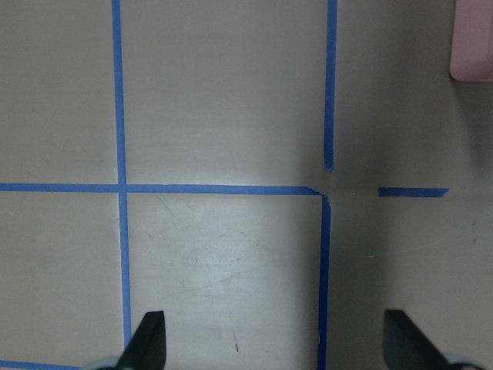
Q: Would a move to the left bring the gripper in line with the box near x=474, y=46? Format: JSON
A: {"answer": false}
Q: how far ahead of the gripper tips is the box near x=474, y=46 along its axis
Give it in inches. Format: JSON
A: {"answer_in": 7.2}
